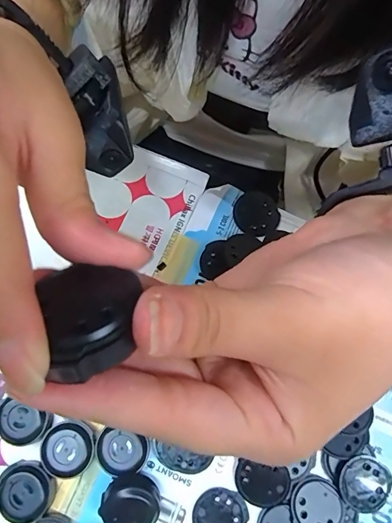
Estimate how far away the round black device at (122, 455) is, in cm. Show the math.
Opposite edges: (96, 451), (148, 451)
Real size ~ 2.9 cm
Size in pixels = 148 - 96 = 52 px
Focal length ~ 390 px
Depth = focal length * real size / size in pixels = 390 * 2.9 / 52 = 21.8 cm
